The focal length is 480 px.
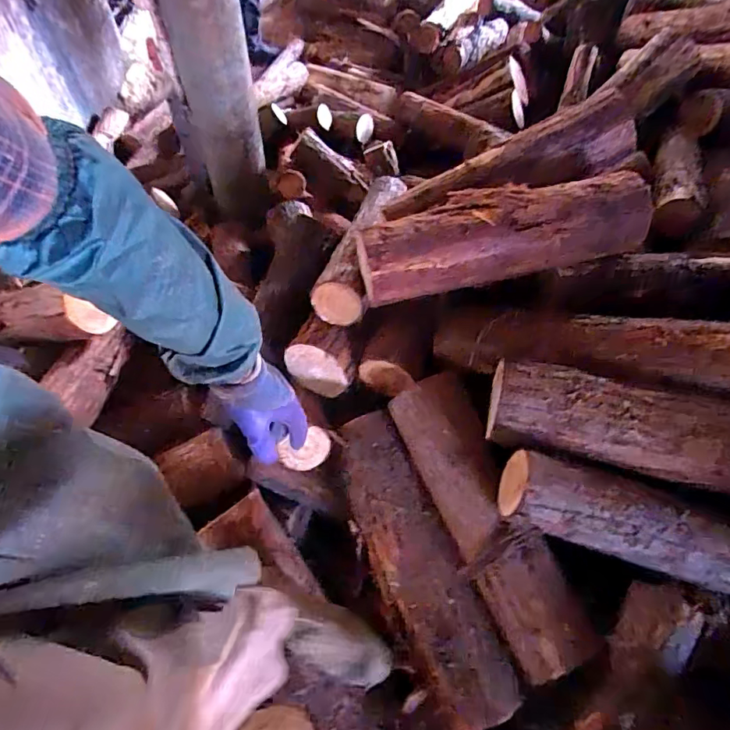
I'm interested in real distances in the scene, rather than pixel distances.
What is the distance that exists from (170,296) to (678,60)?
57.28 inches

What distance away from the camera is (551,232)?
31.29 inches

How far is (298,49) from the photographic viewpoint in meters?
2.23

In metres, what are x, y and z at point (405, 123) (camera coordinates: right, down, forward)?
(0.135, -0.812, 1.627)

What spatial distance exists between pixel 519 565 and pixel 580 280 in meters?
0.50

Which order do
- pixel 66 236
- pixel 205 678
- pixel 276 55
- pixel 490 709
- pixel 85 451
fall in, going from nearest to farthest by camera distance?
pixel 66 236, pixel 205 678, pixel 85 451, pixel 490 709, pixel 276 55

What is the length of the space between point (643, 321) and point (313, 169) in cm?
98.6

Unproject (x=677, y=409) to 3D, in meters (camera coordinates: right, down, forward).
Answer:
(0.477, 0.067, 0.739)

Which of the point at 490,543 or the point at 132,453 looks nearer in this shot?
the point at 132,453

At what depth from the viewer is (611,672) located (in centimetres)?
69.0

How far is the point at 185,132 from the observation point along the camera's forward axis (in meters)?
1.25

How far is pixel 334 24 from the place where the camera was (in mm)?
2337

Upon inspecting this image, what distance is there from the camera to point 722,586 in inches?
27.74

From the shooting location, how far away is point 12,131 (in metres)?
0.25

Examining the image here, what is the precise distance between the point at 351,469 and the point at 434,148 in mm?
1158

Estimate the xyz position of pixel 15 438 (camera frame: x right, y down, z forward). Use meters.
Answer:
(-0.334, 0.071, 0.463)

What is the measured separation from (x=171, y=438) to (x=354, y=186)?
2.823ft

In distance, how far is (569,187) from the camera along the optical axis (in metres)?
0.83

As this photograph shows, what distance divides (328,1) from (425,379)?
2310 millimetres

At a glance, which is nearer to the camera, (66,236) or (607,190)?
(66,236)

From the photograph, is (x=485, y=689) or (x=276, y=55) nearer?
(x=485, y=689)

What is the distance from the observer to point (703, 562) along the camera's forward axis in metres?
0.69

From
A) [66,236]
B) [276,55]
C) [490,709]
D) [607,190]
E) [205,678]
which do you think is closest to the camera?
[66,236]
